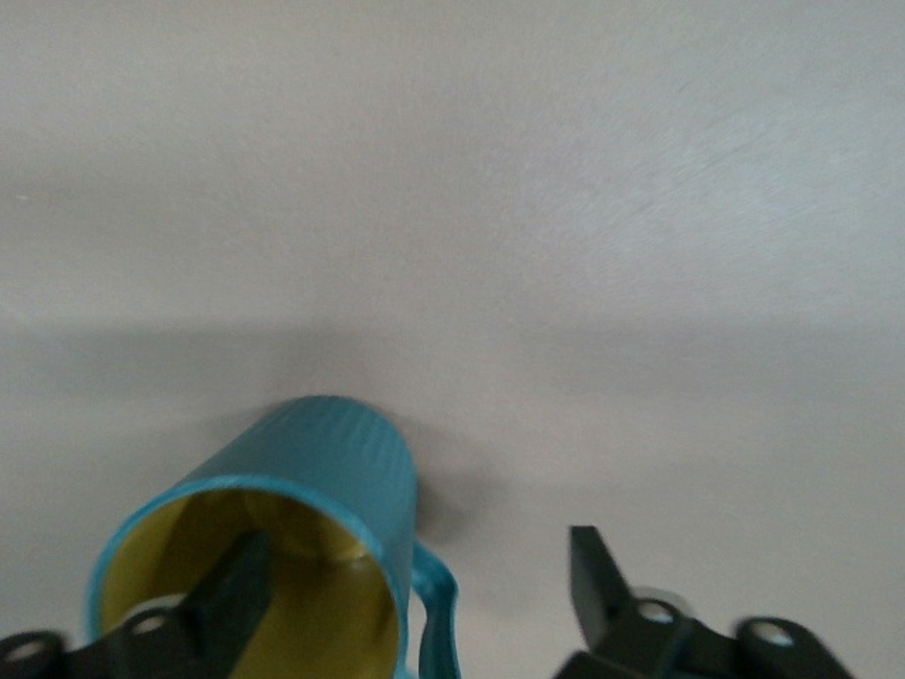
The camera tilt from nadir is 7 degrees.
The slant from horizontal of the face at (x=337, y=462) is 90 degrees.
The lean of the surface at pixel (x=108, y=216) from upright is 90 degrees.
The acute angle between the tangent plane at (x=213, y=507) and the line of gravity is 0 degrees.
